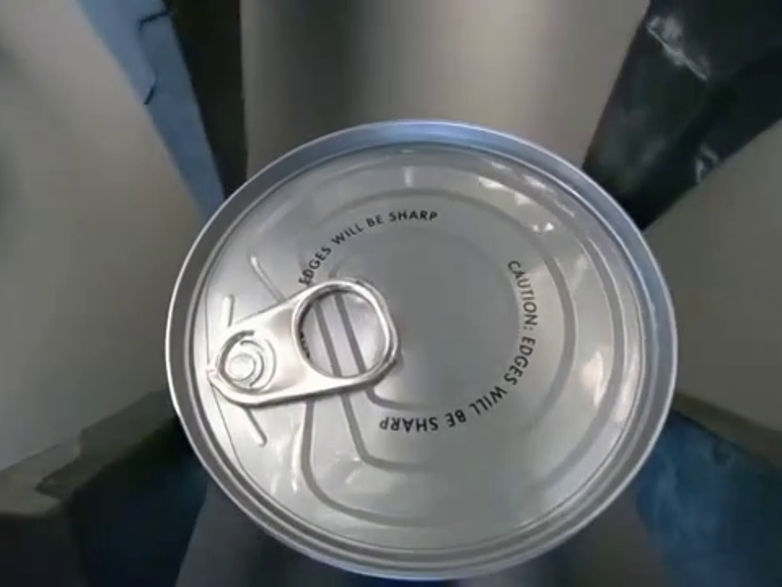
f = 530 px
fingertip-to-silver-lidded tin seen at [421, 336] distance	2.6 cm
